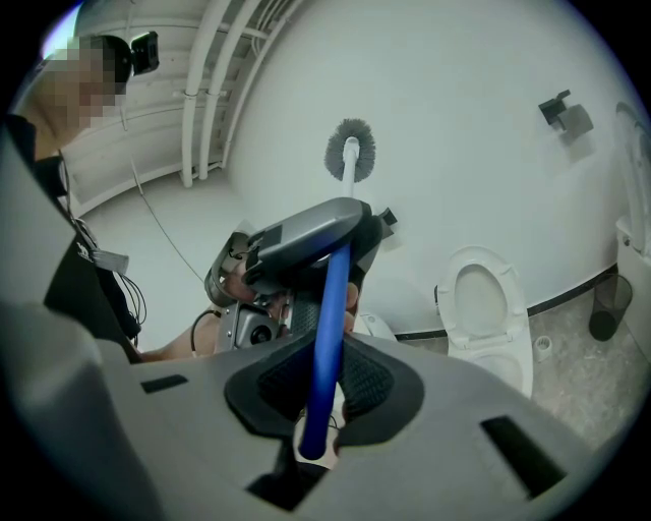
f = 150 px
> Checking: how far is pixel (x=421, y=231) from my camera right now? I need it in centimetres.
77.6 centimeters from the camera.
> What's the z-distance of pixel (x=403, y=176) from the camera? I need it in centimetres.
The camera is 69.0 centimeters from pixel (x=403, y=176).
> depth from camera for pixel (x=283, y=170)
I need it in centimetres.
The camera is 105.6 centimeters from pixel (x=283, y=170).
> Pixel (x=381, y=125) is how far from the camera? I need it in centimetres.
60.6 centimeters.
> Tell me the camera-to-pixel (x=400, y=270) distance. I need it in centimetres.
97.5 centimeters from the camera.
